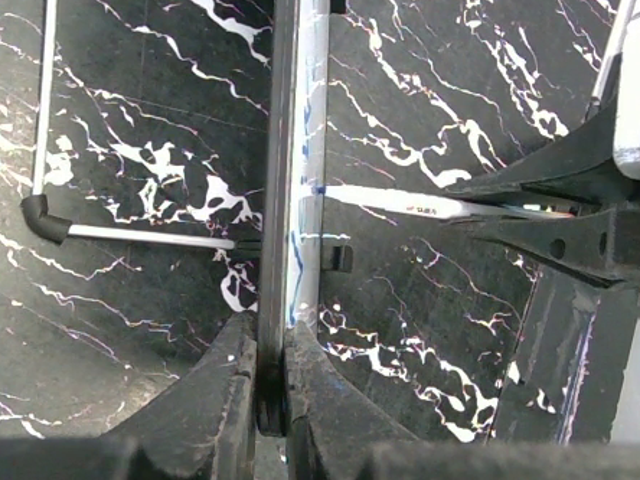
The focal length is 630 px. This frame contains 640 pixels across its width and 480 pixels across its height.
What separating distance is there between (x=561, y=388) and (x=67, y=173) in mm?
374

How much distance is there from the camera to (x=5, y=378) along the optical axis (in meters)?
0.26

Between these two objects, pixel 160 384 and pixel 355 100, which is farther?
pixel 355 100

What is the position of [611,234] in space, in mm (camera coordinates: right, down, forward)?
(88, -2, 195)

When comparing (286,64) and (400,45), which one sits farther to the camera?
(400,45)

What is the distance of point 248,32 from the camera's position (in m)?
0.36

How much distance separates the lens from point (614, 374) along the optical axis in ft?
1.66

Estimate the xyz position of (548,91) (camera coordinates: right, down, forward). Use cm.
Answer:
(18.1, -11.9, 51.2)

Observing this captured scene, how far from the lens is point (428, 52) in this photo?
44.2 cm

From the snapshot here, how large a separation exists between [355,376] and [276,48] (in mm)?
262

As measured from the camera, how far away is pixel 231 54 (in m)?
0.35

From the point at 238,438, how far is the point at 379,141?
338 mm

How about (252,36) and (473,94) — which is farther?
(473,94)

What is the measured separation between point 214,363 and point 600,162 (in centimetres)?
16.4

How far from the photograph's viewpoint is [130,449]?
35mm

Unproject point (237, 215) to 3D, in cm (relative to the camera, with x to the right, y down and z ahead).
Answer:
(-4.6, -1.3, 33.7)

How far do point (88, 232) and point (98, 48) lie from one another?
9.4 centimetres

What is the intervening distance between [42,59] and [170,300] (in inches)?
5.18

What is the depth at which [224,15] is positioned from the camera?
35.2cm

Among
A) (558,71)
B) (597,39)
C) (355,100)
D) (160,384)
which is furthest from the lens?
(597,39)

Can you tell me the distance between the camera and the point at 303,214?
0.16 meters

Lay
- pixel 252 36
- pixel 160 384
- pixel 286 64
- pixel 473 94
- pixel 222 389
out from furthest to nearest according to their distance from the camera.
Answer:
pixel 473 94 → pixel 252 36 → pixel 160 384 → pixel 286 64 → pixel 222 389

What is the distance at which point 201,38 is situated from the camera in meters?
0.34
